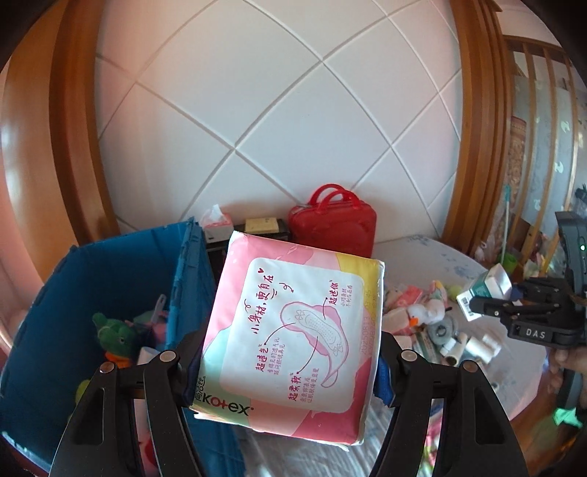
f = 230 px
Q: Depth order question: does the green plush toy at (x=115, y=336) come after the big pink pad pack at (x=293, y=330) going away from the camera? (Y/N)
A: Y
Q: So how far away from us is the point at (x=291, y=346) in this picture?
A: 3.0 inches.
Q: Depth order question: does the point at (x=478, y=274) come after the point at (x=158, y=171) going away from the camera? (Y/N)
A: Y
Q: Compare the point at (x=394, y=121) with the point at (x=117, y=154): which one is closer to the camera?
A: The point at (x=117, y=154), I think.
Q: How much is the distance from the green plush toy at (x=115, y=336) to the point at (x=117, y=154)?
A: It's about 21.5 inches.
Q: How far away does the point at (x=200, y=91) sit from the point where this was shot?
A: I'd estimate 20.2 inches.
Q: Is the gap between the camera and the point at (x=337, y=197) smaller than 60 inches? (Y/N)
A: Y
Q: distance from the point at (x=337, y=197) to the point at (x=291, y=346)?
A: I'd say 30.0 inches.
